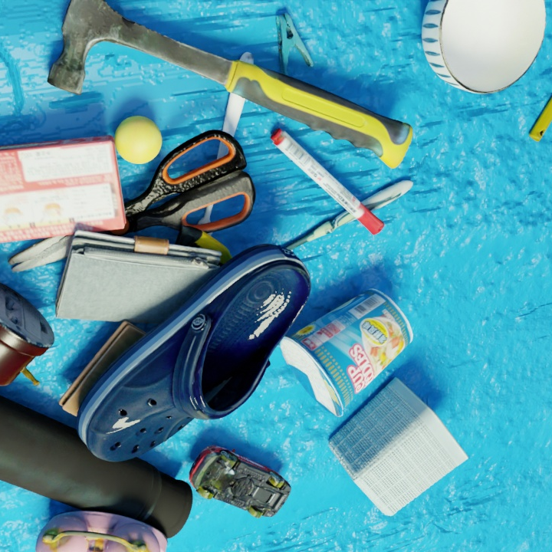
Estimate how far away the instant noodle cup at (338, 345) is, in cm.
71.5
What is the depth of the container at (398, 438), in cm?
77.7
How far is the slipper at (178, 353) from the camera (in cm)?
61.7
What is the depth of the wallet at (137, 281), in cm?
62.6
